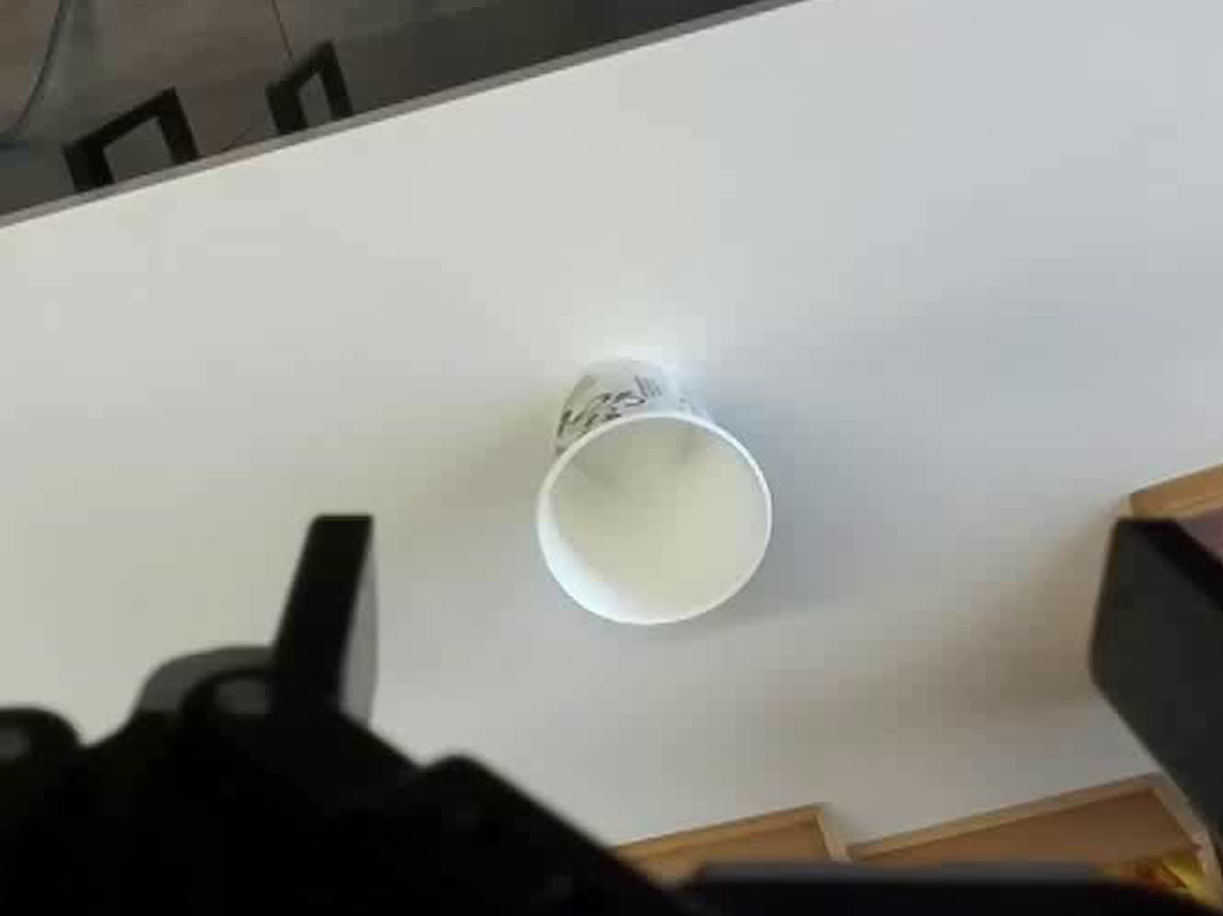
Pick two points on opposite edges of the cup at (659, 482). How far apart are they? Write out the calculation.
Actual size ~ 8.9 cm
Edges: (559, 583), (717, 425)
Apparent size = sqrt((717 - 559)**2 + (583 - 425)**2) = 223 px
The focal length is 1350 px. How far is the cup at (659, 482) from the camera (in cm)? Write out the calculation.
Depth = focal length * actual size / apparent size = 1350 * 8.9 / 223 = 53.9 cm
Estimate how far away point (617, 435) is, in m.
0.546
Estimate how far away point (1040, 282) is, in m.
0.585
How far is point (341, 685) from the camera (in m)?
0.125
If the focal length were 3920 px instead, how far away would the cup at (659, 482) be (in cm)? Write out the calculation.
Depth = focal length * actual size / apparent size = 3920 * 8.9 / 223 = 156.4 cm
